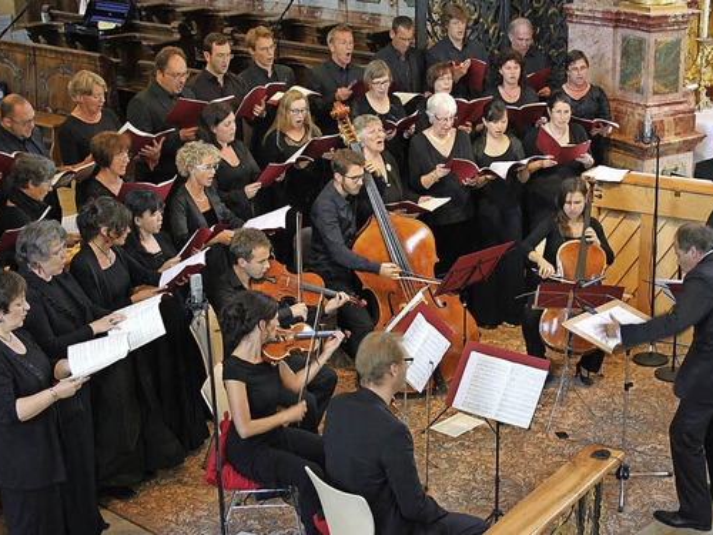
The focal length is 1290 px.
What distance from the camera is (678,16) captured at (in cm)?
858

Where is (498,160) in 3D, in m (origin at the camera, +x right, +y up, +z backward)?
(0.84, 0.63, -7.62)

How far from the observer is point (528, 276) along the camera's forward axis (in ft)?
24.0

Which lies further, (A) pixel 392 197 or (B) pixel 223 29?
(B) pixel 223 29

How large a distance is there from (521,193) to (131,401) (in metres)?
3.09

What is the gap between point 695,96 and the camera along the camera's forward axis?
9.95 meters

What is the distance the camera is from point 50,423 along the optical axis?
505 cm

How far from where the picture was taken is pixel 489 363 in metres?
5.39

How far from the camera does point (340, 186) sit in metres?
6.81

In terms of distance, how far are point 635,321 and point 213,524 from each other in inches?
82.2

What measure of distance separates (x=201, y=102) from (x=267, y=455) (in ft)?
8.69

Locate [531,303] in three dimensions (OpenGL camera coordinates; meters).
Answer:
(0.96, -0.20, -7.05)

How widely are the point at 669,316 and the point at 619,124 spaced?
347cm

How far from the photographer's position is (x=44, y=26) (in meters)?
12.0

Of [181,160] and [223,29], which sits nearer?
[181,160]

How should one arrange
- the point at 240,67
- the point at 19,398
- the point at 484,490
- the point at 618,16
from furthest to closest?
the point at 240,67 → the point at 618,16 → the point at 484,490 → the point at 19,398

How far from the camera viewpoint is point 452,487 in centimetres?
607

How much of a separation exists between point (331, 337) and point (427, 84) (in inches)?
139

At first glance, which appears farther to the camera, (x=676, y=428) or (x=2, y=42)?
(x=2, y=42)

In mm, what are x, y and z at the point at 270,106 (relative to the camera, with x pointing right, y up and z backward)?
(-532, 995, -7958)

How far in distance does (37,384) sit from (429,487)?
2022 millimetres

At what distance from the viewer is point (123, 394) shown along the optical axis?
19.2ft

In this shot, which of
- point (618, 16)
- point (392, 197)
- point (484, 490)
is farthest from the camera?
point (618, 16)
